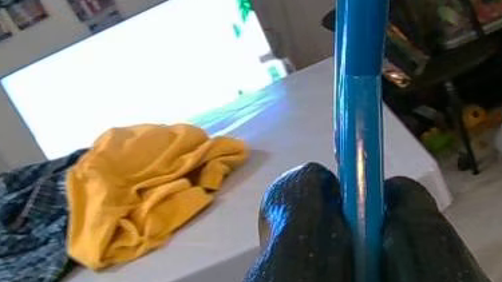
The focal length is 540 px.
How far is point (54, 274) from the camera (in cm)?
59.2
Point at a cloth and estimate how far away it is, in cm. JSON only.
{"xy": [145, 178], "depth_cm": 62.5}
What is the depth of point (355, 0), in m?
0.09
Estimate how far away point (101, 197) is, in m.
0.58
